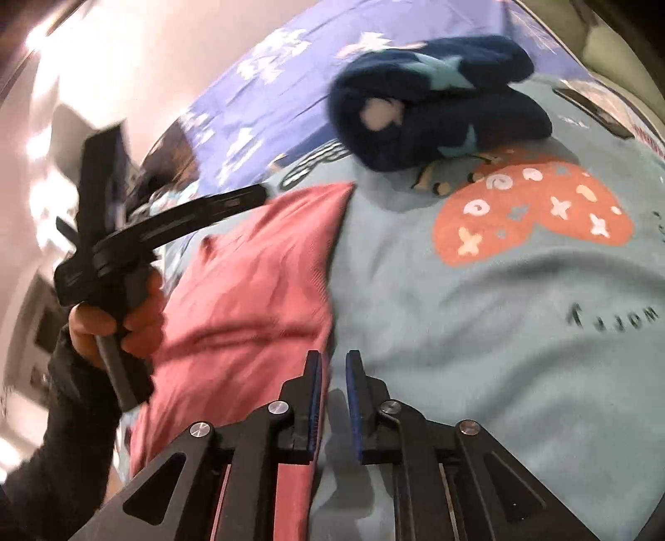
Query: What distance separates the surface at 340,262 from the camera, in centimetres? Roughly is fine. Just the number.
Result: 18
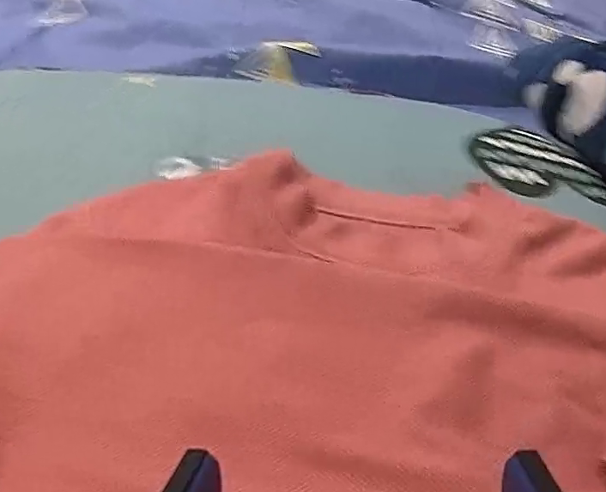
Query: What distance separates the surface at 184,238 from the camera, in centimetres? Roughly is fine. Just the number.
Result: 23
